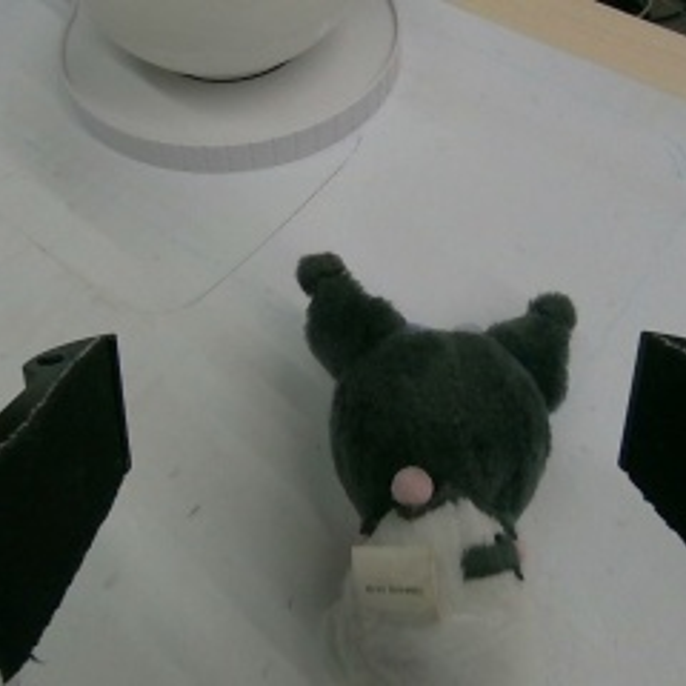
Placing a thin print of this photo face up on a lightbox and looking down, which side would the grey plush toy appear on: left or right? Right
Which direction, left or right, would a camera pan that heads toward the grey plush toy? Right
